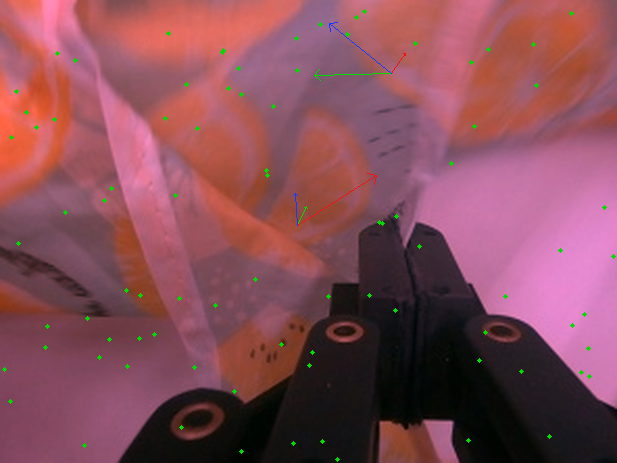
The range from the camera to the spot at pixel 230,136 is 6.3 inches.
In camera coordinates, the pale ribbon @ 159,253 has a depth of 4.5 inches.
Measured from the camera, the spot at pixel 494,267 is 5.5 inches away.
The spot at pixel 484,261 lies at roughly 5.5 inches from the camera.
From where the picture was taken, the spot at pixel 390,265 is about 3.6 inches away.
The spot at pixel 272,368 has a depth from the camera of 4.1 inches.
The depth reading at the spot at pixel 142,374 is 4.2 inches.
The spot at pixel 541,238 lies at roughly 5.6 inches from the camera.
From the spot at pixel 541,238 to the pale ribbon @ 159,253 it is 4.6 inches.
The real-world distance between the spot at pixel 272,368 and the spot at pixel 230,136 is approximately 3.4 inches.
